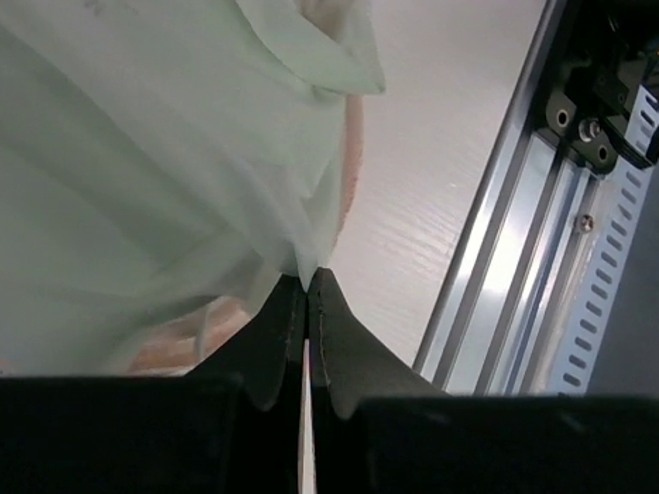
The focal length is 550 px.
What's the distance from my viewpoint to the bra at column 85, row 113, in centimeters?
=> The distance between the lens and the bra at column 85, row 113 is 15.1 centimeters.
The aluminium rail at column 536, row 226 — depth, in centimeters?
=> The aluminium rail at column 536, row 226 is at a depth of 30.8 centimeters.
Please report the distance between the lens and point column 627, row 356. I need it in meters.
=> In camera coordinates, point column 627, row 356 has a depth of 0.365 meters.
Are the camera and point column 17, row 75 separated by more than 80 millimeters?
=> yes
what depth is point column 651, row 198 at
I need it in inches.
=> The camera sees point column 651, row 198 at a depth of 14.3 inches.
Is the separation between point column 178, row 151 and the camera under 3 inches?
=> no
